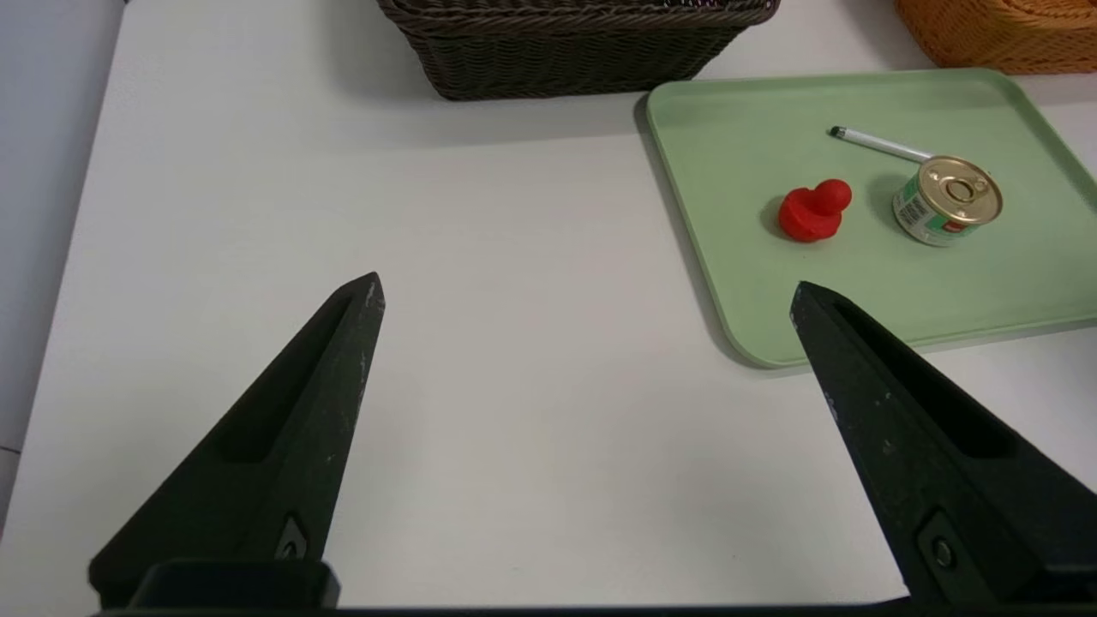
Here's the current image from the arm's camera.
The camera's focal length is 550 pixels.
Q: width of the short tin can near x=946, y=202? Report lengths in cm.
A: 7.5 cm
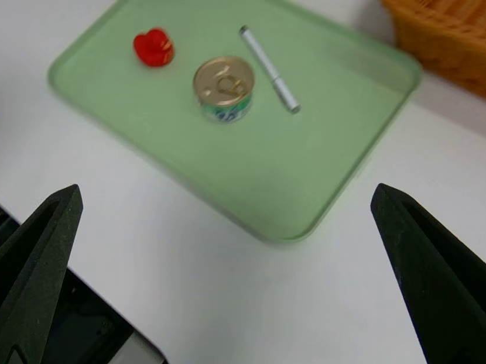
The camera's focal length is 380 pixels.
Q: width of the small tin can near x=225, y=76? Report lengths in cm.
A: 6.2 cm
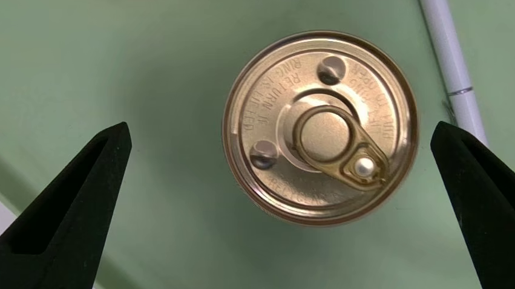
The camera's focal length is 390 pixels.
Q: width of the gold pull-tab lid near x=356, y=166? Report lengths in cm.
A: 2.1 cm
